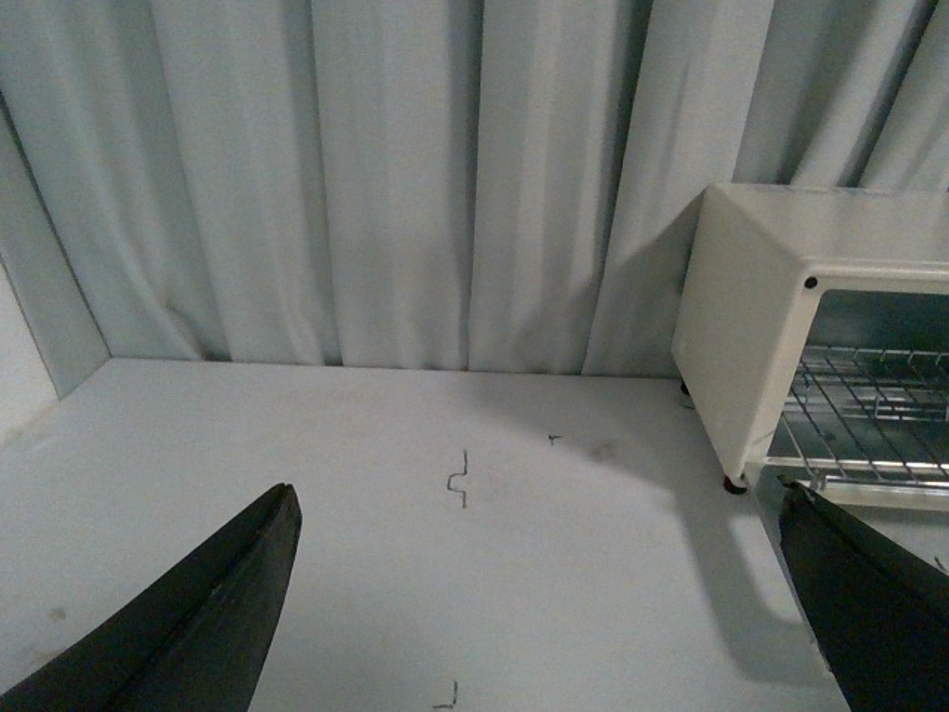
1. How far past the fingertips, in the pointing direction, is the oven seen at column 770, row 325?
0.269 m along the approach axis.
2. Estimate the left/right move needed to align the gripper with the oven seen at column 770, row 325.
Approximately 0.185 m to the right.
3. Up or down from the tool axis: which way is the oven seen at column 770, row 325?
Move the gripper down.
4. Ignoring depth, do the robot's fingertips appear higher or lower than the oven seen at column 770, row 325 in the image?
In the image, the robot's fingertips appear lower than the oven seen at column 770, row 325.
